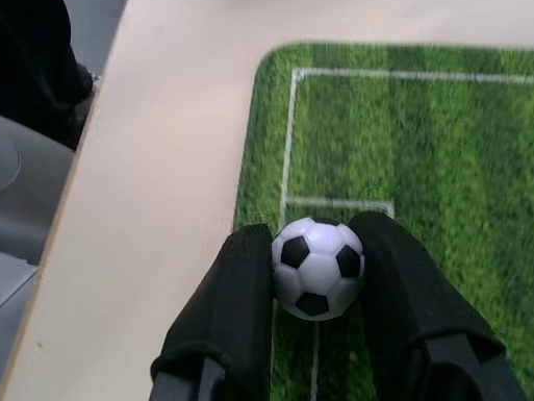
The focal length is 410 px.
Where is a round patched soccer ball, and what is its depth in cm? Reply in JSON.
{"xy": [318, 267], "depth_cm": 8.1}
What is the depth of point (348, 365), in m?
0.094
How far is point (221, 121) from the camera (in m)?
0.130
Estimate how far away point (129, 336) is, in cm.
10.3
